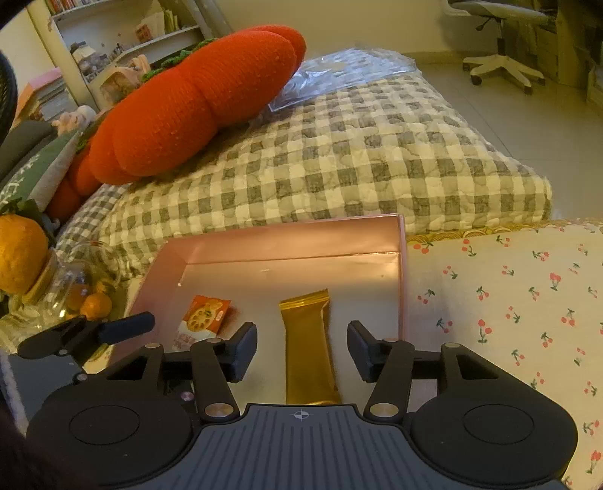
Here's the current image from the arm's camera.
In the comparison between the point at (335,245) and the gold stick packet located at (309,347), the closer to the camera is the gold stick packet located at (309,347).
Ranking the point at (378,76) and the point at (300,364) by depth, the farther comes out as the point at (378,76).
The point at (354,211) sits 248 millimetres from the camera.
Taking depth into account, the point at (354,211) and the gold stick packet located at (309,347) are 125 millimetres apart.
